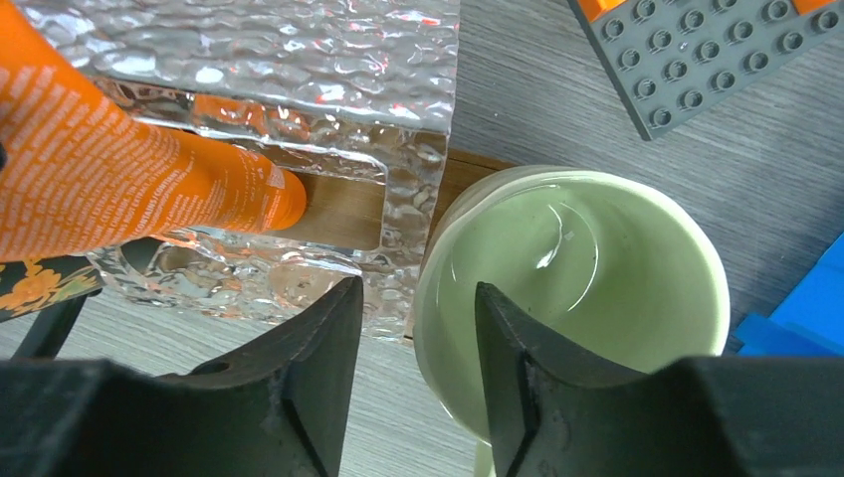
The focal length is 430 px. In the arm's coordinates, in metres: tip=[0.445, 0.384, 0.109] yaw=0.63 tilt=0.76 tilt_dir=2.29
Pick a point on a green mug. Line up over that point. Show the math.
Green mug: at (578, 238)
Where the gripper would land: (415, 288)
Offset right in the image ≈ 0.068 m
Offset up in the image ≈ 0.012 m
Image right, in the arm's axes = (cos(yaw), sin(yaw)) = (cos(0.63), sin(0.63)) = (0.808, 0.589)
Image up, in the arm's axes = (-sin(yaw), cos(yaw)) = (-0.589, 0.808)
Move = offset right * image right + offset up * image up = 0.068 * (0.808, 0.589) + 0.012 * (-0.589, 0.808) = (0.048, 0.050) m
Goal = tip + move = (0.445, 0.384) + (0.048, 0.050) = (0.493, 0.434) m
Distance to move = sqrt(0.048^2 + 0.050^2) = 0.069 m
Lined up before moving (within 0.02 m)? 0.069 >= 0.02, so no
